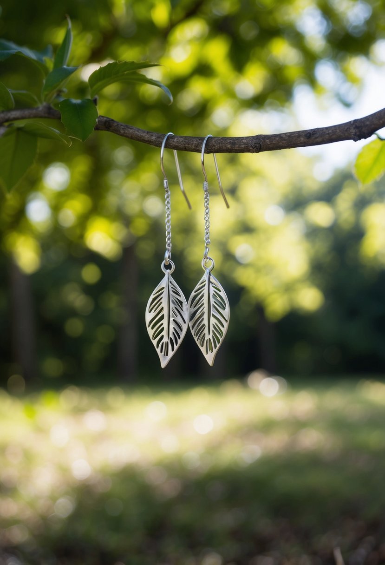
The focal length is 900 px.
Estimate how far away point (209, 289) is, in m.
0.277
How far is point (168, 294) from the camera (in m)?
0.278
